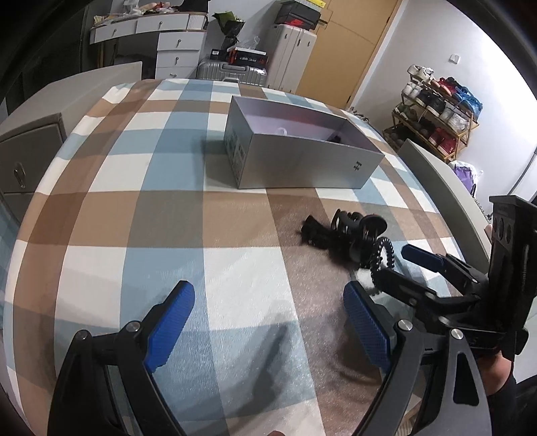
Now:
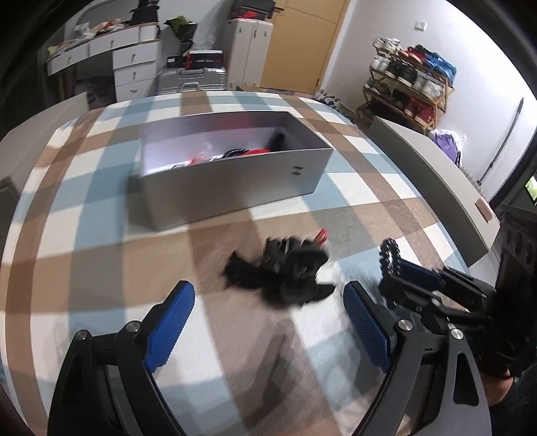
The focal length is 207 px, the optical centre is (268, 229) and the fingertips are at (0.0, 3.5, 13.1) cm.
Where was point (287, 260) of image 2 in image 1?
[359, 225]
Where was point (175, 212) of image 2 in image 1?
[257, 176]
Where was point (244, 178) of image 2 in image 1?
[317, 162]
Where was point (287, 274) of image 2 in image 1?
[356, 237]
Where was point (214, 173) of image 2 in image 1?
[300, 149]
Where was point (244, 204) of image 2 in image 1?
[311, 184]
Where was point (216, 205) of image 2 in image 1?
[292, 178]
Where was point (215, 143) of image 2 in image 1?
[288, 130]
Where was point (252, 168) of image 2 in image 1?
[326, 153]
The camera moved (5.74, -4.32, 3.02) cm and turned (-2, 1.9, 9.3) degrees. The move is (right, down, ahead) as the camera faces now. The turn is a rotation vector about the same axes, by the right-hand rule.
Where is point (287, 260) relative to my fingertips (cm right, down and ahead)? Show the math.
Same point in image 1: (359, 225)
Lens distortion: too large to triangulate
Depth by eye ≈ 13.7 cm
Right of the camera = (x - centre x) · depth / focal length = (287 - 268) · 13.7 / 207 = 1.3 cm
Down from the camera = (y - centre y) · depth / focal length = (260 - 229) · 13.7 / 207 = 2.1 cm
Offset = (right, down, depth) - fingertips = (1.3, 2.1, 13.7) - (0.0, 3.5, 13.1) = (1.3, -1.4, 0.6) cm
If I closed now, would that point be between the fingertips? maybe
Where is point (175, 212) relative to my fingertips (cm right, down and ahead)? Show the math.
Same point in image 1: (257, 176)
Lens distortion: too large to triangulate
Depth by eye ≈ 16.3 cm
Right of the camera ≈ -7.9 cm
Down from the camera ≈ -1.4 cm
Offset = (right, down, depth) - fingertips = (-7.9, -1.4, 16.3) - (0.0, 3.5, 13.1) = (-7.9, -4.9, 3.2) cm
If I closed now, would that point be between the fingertips? no
